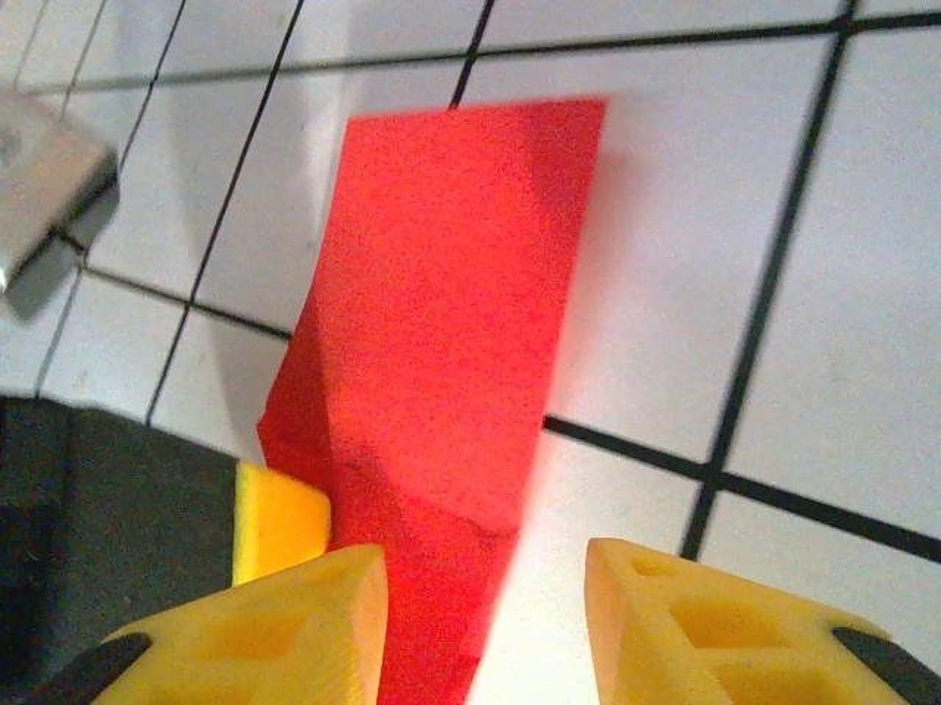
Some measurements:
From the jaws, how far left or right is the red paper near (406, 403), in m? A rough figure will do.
Roughly 0.02m left.

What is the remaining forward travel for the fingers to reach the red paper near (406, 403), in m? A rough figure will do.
Something like 0.07m.

